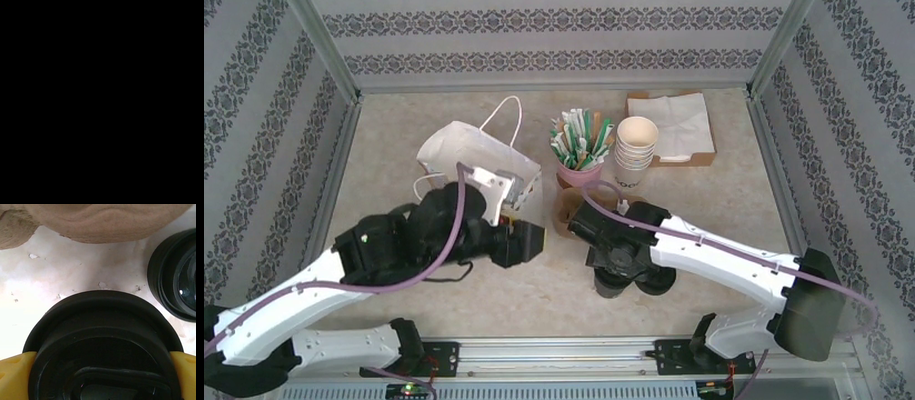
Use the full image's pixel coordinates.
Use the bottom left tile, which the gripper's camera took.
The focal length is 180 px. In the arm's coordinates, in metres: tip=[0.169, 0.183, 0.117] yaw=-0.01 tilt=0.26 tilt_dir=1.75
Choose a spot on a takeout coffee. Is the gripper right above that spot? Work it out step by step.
Takeout coffee: pixel (102, 323)
Spot straight below the gripper: (103, 360)
Gap right in the picture ≈ 0.000 m
Gap up in the picture ≈ 0.026 m
Picture right, in the arm's axes = (cos(yaw), sin(yaw)) = (cos(-0.01), sin(-0.01)) = (1.000, -0.010)
Picture up, in the arm's axes = (-sin(yaw), cos(yaw)) = (0.010, 1.000)
Move = gap right × picture right + gap up × picture up = 0.000 × (1.000, -0.010) + 0.026 × (0.010, 1.000) = (0.000, 0.026) m
Goal = tip + move = (0.169, 0.183) + (0.000, 0.026) = (0.169, 0.209) m
Length of the move = √(0.000² + 0.026²) = 0.026 m
Lined up (within 0.02 m)? 0.026 ≥ 0.02, so no
